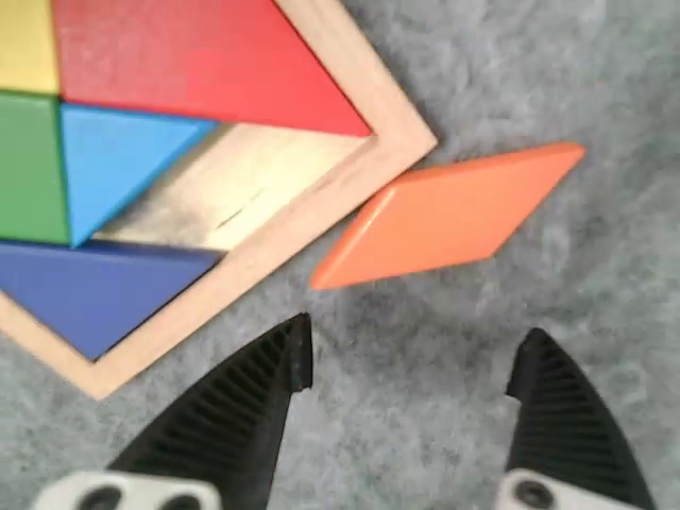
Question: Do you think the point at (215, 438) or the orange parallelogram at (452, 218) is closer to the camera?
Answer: The point at (215, 438) sits closer.

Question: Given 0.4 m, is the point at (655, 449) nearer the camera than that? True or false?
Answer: True

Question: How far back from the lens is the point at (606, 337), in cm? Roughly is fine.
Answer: The depth is 15 cm.

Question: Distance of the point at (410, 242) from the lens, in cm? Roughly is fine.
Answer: Somewhere near 13 cm.

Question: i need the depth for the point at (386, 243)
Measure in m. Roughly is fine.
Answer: It's 0.12 m away.

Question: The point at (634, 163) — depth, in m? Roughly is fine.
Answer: The depth is 0.13 m.

